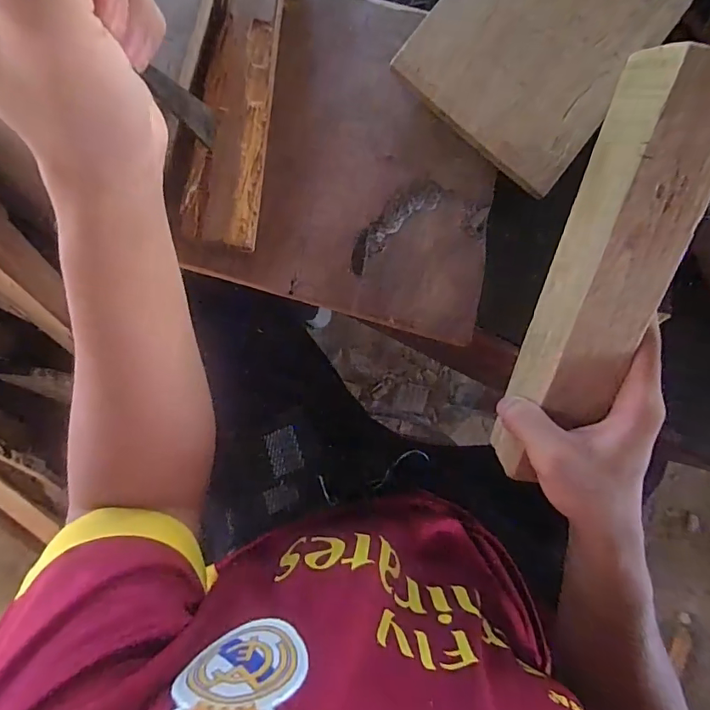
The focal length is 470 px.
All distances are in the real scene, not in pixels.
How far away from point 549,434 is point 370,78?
27.6 cm

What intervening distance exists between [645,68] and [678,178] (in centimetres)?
5.6

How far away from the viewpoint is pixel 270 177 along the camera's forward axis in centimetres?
32.5

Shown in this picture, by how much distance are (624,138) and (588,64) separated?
0.14 metres

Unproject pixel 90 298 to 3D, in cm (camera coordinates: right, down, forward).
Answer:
(-11.9, -2.6, 21.7)

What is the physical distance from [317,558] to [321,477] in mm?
131

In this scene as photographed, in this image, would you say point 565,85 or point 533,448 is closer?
point 533,448

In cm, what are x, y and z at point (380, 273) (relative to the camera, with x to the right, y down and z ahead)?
(1.8, -5.7, 32.8)

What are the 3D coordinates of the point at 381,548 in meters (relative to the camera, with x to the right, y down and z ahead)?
(0.018, 0.129, 0.322)

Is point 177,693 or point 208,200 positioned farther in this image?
point 208,200

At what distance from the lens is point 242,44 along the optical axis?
0.30m

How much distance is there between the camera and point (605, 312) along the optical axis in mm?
257

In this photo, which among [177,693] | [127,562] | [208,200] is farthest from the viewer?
[208,200]

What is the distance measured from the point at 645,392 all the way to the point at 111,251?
0.28m

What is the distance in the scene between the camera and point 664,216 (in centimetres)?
23.4

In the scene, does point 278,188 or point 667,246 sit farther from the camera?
point 278,188

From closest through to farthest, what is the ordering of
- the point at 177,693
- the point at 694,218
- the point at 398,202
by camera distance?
the point at 177,693
the point at 694,218
the point at 398,202

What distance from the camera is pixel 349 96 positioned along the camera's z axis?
33.9 centimetres

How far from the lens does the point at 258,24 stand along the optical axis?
304 mm

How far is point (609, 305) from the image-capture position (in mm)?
255

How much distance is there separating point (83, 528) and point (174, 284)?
0.481 ft

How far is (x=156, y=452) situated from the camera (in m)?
0.29

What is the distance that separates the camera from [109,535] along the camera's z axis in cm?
27.2
